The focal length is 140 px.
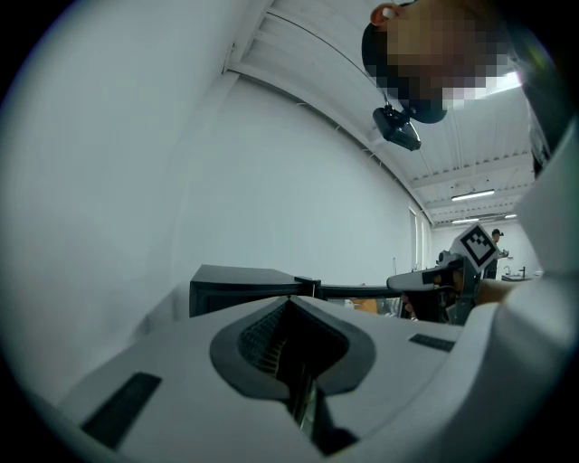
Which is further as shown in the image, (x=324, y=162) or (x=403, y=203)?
(x=403, y=203)

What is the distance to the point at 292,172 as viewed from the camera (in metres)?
0.999

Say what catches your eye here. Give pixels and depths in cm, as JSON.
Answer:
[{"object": "appliance", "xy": [243, 284], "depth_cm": 33.3}]

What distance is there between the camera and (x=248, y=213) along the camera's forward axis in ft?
2.688

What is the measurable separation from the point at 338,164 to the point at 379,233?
101.2 centimetres

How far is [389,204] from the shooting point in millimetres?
1820

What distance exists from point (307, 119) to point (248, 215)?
1156 mm

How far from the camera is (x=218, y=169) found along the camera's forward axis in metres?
0.744

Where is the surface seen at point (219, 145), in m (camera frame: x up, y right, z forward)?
(0.566, -0.457, 0.748)

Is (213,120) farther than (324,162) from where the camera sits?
No

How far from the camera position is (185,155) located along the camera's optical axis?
2.105ft

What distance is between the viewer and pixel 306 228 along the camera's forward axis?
1.015 metres

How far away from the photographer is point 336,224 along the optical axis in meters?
1.182

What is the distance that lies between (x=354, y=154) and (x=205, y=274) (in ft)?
6.126

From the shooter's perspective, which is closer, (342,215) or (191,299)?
(191,299)

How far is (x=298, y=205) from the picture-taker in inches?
39.24

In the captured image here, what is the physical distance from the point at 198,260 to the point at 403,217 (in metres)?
3.030

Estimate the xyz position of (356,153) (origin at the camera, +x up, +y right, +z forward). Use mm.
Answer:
(1000, 856, 1497)
